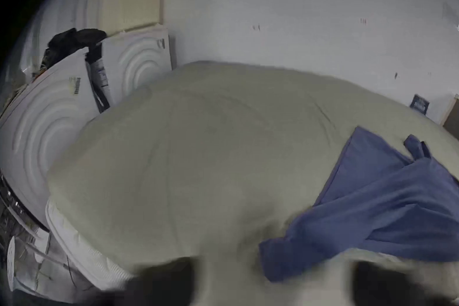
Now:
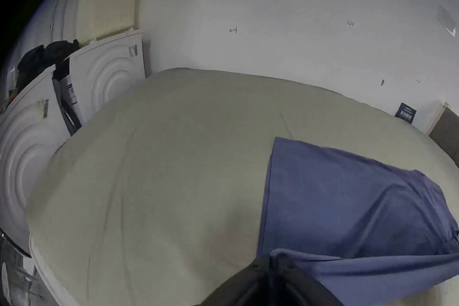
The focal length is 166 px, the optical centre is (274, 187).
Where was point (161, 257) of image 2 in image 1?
[213, 185]
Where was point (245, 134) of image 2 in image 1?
[282, 104]
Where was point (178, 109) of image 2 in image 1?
[215, 87]
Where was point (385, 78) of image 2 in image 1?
[398, 71]
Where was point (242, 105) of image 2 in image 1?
[274, 86]
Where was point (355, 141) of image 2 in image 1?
[376, 118]
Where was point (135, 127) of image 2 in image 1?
[175, 99]
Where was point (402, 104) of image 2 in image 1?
[416, 96]
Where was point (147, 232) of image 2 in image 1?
[197, 167]
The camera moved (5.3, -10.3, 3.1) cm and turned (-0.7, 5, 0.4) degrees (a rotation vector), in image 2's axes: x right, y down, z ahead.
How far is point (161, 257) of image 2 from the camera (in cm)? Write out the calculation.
In image 1: (213, 185)
Lens distortion: too large to triangulate
Estimated depth ≈ 18.6 cm
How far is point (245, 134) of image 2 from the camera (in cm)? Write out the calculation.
In image 1: (282, 104)
Lens distortion: too large to triangulate
Estimated depth ≈ 38.1 cm
